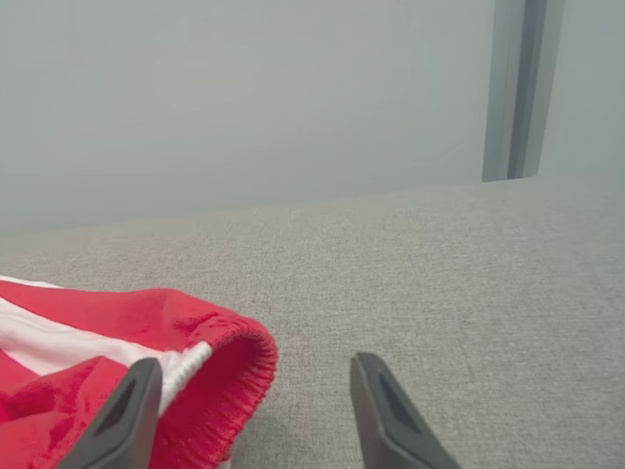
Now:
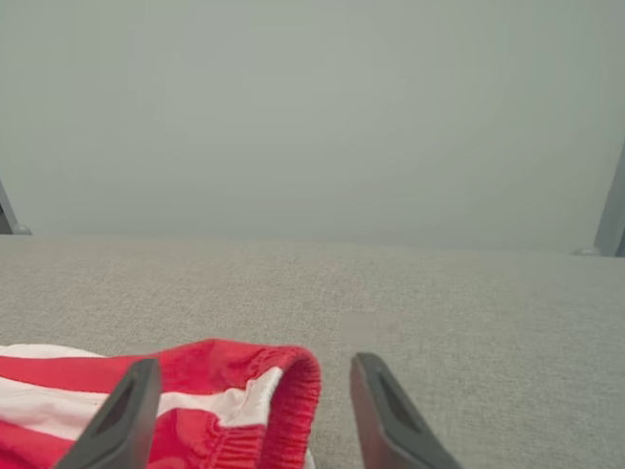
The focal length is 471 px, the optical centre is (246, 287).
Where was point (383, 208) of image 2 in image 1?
[276, 175]
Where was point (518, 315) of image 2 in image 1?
[363, 249]
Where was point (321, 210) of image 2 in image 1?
[215, 187]
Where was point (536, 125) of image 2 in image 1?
[405, 68]
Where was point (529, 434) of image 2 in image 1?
[349, 364]
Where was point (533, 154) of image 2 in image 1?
[408, 98]
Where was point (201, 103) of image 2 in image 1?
[70, 93]
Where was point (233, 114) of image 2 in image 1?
[105, 100]
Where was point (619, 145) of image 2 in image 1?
[488, 76]
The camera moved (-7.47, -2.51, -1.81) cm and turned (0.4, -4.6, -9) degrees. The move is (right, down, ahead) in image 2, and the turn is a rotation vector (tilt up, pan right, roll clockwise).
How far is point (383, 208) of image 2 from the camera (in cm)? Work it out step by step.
In image 1: (276, 175)
Lens distortion: small
Without the rotation = (276, 175) rotated by (-0.4, 4.6, 9) degrees = (331, 186)
Shift in x = 331 − 383 = -52 px
Pixels from centre = 331 − 246 = 85 px
Depth = (focal length × move right − pixels from centre × move ahead) / shift = (471 × (-7.47) − 85 × (-1.81)) / (-52) = (-3518.37 − (-153.85)) / (-52) = -3364.52 / (-52) = 64.7 cm
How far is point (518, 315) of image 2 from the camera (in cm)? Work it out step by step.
In image 1: (363, 249)
Lens distortion: small
Without the rotation = (363, 249) rotated by (-0.4, 4.6, 9) degrees = (408, 274)
Shift in x = 408 − 518 = -110 px
Pixels from centre = 408 − 246 = 162 px
Depth = (focal length × move right − pixels from centre × move ahead) / shift = (471 × (-7.47) − 162 × (-1.81)) / (-110) = (-3518.37 − (-293.22)) / (-110) = -3225.15 / (-110) = 29.3 cm
